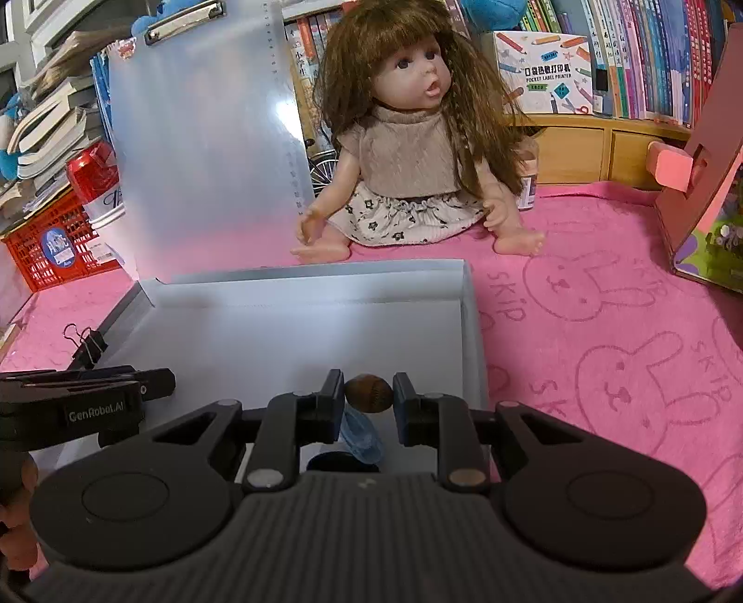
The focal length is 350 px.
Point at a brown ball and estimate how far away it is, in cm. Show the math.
Location: (368, 393)
Endpoints: (369, 374), (369, 413)
Span in pixels = 413 - 374 = 39 px
True span ~ 1.6 cm
Distance = focal length * true span / span in pixels = 350 * 1.6 / 39 = 14.4 cm
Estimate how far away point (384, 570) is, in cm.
3.6
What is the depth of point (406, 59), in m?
0.217
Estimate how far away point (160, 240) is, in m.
0.338
